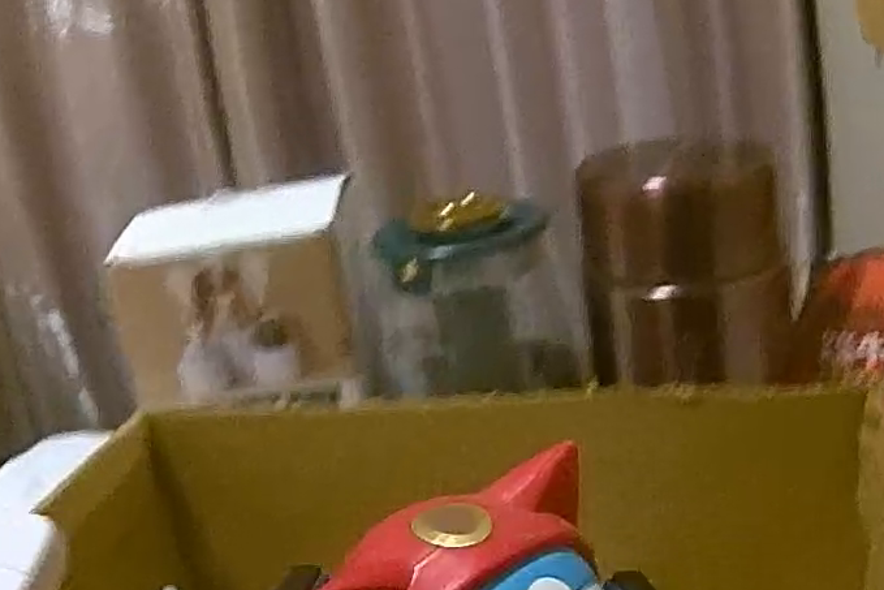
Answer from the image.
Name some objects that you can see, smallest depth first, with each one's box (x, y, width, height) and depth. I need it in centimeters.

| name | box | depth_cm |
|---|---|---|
| brown metal canister | [577, 139, 216, 247] | 48.1 |
| brown cardboard box | [104, 176, 255, 233] | 52.1 |
| glass jar | [371, 193, 212, 204] | 52.3 |

